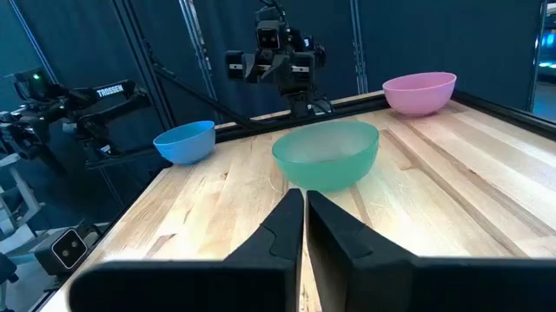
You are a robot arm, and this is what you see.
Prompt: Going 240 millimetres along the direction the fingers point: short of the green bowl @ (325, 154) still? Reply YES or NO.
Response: YES

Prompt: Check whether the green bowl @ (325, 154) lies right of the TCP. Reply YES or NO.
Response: YES

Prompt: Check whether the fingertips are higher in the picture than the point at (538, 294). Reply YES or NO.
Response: YES

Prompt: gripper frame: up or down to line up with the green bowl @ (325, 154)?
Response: down

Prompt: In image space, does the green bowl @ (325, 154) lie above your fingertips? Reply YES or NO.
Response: YES

